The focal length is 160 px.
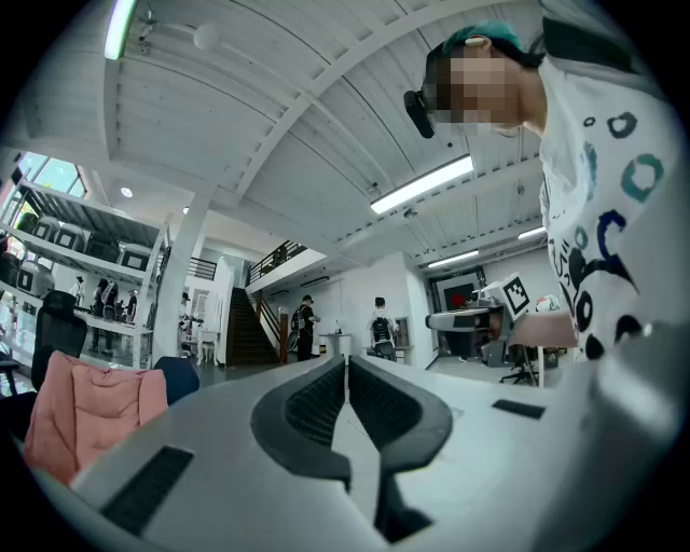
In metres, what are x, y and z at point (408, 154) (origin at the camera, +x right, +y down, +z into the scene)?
(0.719, -1.356, 1.529)

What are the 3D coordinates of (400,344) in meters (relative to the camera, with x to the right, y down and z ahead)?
(1.172, 1.451, 3.149)

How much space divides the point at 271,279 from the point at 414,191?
4.721 meters

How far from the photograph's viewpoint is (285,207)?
7.549 feet

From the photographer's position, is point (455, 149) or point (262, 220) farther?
point (262, 220)

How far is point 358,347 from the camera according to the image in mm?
3790

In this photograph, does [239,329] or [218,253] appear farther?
[218,253]

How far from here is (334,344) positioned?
4.102 m

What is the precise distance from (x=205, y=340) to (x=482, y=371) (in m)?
5.709

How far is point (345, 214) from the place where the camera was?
2540 millimetres

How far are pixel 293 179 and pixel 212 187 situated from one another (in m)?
1.091

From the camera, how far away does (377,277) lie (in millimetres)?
3935

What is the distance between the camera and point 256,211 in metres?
2.127

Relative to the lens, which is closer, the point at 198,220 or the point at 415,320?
the point at 198,220

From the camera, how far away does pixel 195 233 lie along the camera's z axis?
4.746 ft

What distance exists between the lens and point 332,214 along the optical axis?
2514mm

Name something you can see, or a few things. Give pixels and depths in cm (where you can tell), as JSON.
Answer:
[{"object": "armchair", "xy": [92, 404]}, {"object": "staircase", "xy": [249, 330], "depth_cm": 429.9}]

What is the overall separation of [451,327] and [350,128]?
1827 mm
